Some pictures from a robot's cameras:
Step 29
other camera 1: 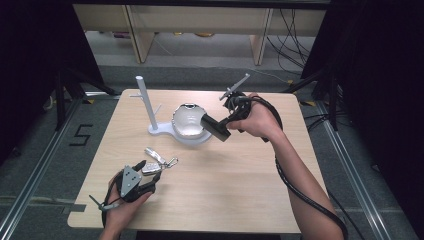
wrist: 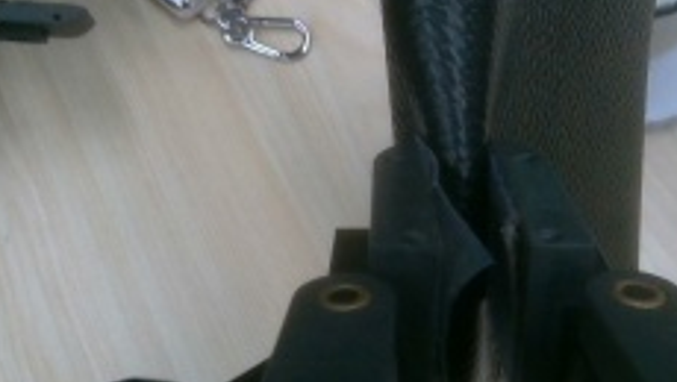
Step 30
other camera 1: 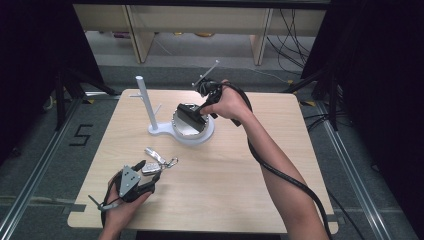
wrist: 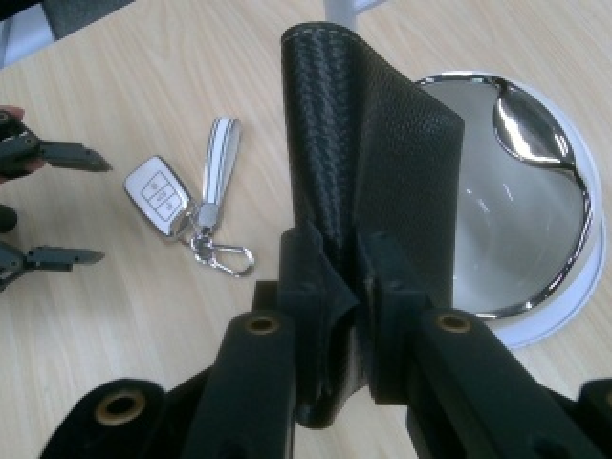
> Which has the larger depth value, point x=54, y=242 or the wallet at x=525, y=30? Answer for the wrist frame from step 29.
Point x=54, y=242
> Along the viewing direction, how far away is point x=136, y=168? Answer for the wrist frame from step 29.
32.7 cm
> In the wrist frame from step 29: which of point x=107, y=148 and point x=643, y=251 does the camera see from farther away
Point x=107, y=148
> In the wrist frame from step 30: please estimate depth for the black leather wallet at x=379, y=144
14.4 cm
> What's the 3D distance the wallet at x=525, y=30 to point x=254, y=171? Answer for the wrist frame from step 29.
19.4 cm
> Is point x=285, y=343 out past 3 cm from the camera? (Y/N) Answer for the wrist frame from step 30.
Y
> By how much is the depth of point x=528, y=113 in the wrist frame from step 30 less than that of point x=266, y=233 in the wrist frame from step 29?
12.0 cm
